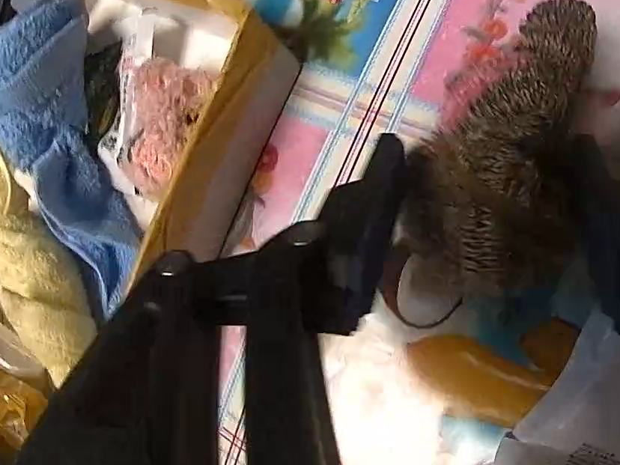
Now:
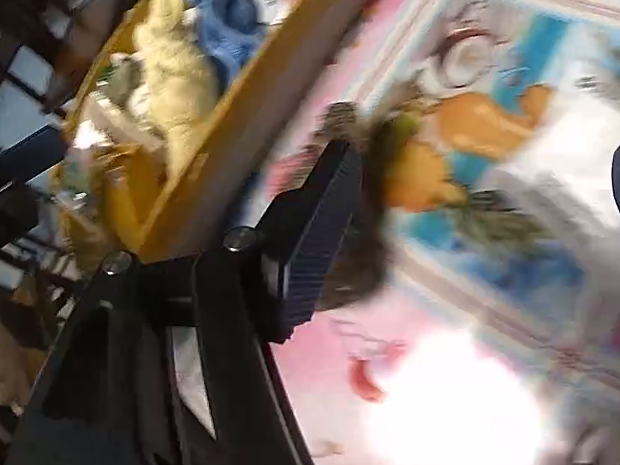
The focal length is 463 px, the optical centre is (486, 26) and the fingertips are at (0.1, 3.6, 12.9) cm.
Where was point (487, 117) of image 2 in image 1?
[478, 369]
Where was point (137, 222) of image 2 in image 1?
out of view
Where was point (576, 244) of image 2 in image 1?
out of view
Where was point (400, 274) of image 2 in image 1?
out of view
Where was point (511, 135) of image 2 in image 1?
[518, 390]
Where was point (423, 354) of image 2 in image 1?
out of view
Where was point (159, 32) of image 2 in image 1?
out of view
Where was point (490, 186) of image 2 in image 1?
[506, 462]
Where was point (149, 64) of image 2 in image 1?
out of view
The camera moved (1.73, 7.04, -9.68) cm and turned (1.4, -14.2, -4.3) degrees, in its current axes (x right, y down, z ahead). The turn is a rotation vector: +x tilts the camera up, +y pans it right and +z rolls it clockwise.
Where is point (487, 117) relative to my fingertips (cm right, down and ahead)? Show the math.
Match in image 1: (478, 369)
Lens distortion: too large to triangulate
Depth by eye ≈ 20.9 cm
Right of the camera = (x − centre x) × depth / focal length = (487 − 486) × 20.9 / 463 = 0.0 cm
Down from the camera = (y − centre y) × depth / focal length = (117 − 26) × 20.9 / 463 = 4.1 cm
Offset = (right, down, depth) − fingertips = (0.0, 4.1, 20.9) − (0.1, 3.6, 12.9) = (-0.1, 0.5, 8.0) cm
Is that point where the fingertips would close? no
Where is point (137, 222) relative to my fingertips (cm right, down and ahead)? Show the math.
Match in image 1: out of view, so can't triangulate
Depth by eye ≈ 18.1 cm
Right of the camera ≈ -19.0 cm
Down from the camera ≈ 10.7 cm
Offset = (right, down, depth) − fingertips = (-19.0, 10.7, 18.1) − (0.1, 3.6, 12.9) = (-19.1, 7.1, 5.2) cm
Is that point where the fingertips would close? no
